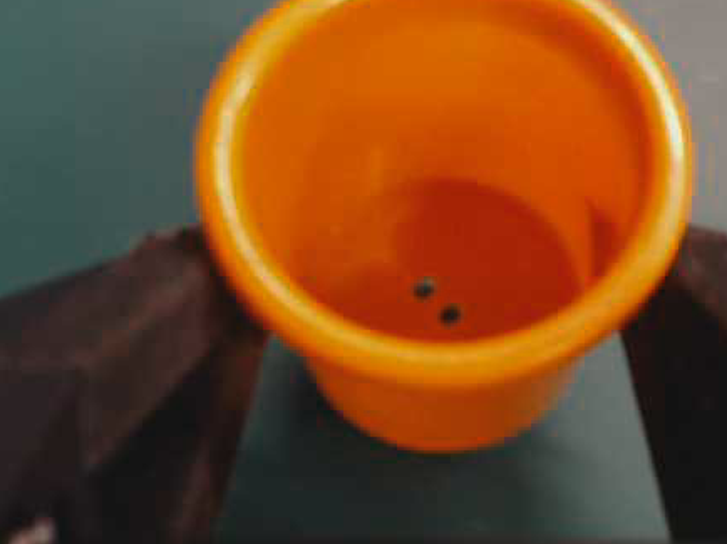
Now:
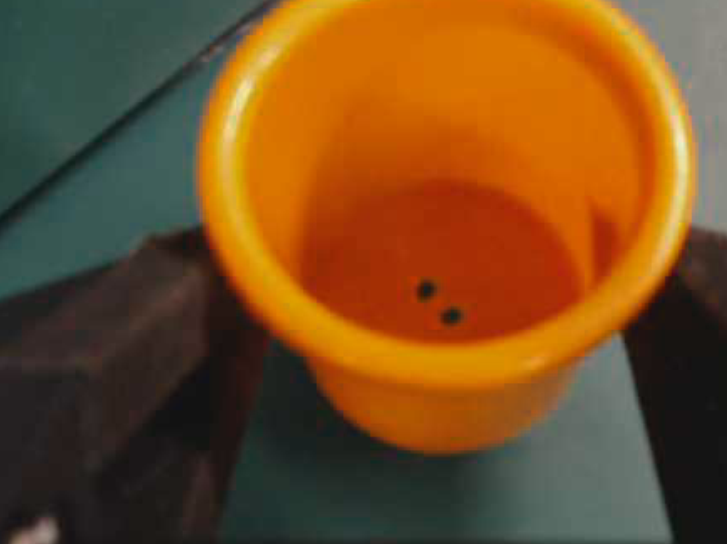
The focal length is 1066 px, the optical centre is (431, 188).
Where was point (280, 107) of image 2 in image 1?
moved
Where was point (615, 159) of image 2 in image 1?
moved
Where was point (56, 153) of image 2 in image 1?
out of view
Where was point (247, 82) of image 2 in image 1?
moved
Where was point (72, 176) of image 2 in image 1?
out of view
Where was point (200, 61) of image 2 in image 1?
out of view
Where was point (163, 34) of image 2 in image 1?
out of view
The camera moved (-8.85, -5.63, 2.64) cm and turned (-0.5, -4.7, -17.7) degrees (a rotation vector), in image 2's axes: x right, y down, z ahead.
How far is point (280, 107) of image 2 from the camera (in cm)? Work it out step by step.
Same point in image 1: it moved, so can't triangulate
Estimated depth ≈ 13.0 cm
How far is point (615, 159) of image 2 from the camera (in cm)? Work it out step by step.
Same point in image 1: it moved, so can't triangulate
Estimated depth ≈ 13.4 cm
